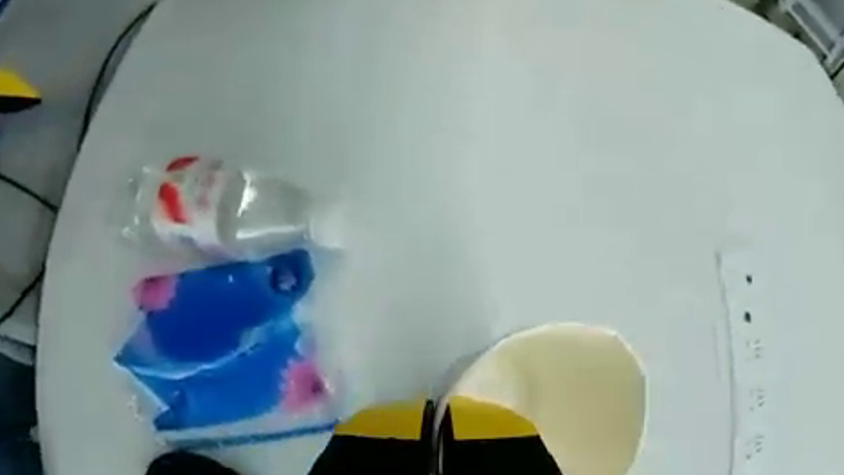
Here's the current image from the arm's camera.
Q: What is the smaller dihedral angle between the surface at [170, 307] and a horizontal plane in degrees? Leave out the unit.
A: 5
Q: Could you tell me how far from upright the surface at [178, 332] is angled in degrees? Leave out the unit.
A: 58
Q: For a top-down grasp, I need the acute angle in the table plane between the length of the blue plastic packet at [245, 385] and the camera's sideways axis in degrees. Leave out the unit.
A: 23
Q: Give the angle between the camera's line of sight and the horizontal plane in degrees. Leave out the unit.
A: 70
